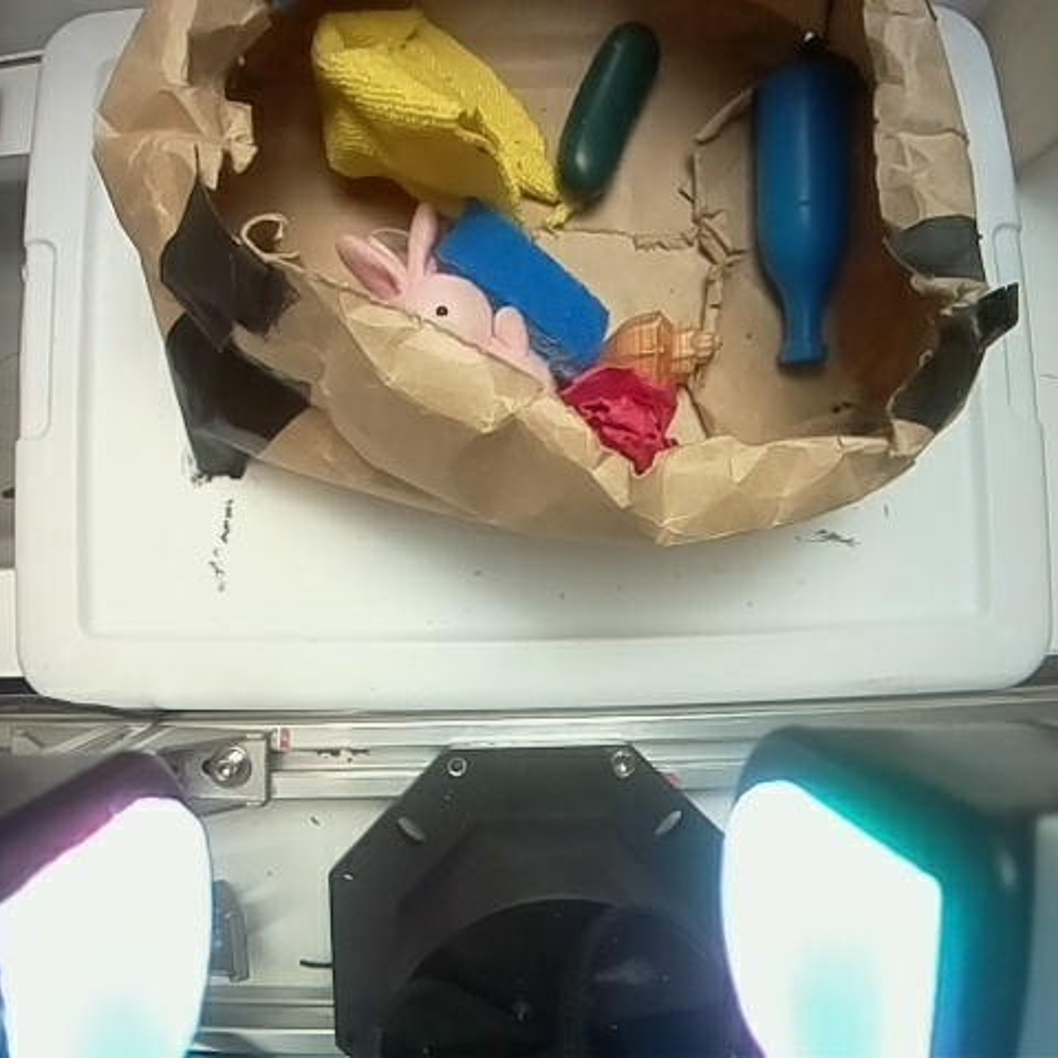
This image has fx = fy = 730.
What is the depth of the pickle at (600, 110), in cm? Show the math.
Real span ≈ 2.6 cm
Edge pixels: (573, 99), (634, 125)
Apparent span = √((634 - 573)² + (125 - 99)²) = 66 px
Depth = focal length × real span / apparent span = 730 × 2.6 / 66 = 28.8 cm
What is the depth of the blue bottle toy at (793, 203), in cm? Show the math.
Real span ≈ 3.4 cm
Edge pixels: (754, 203), (849, 203)
Apparent span = 849 - 754 = 95 px
Depth = focal length × real span / apparent span = 730 × 3.4 / 95 = 26.1 cm
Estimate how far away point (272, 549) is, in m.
0.272
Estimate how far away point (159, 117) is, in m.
0.189
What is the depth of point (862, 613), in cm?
26.9
